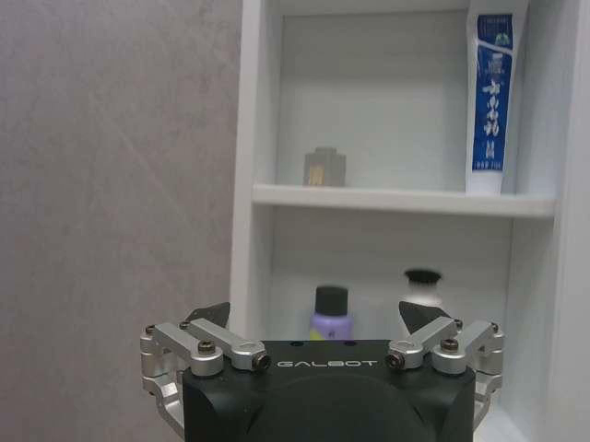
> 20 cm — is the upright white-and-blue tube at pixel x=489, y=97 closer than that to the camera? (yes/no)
No
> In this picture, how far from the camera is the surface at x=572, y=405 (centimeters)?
I'd estimate 27.8 cm.
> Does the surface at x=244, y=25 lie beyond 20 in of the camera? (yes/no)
No
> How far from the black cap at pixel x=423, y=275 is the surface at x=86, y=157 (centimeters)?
Close to 44.4 cm.
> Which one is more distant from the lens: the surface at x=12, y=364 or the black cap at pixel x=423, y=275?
The surface at x=12, y=364, by depth.
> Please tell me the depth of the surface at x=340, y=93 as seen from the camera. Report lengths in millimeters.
I'd say 417 mm.
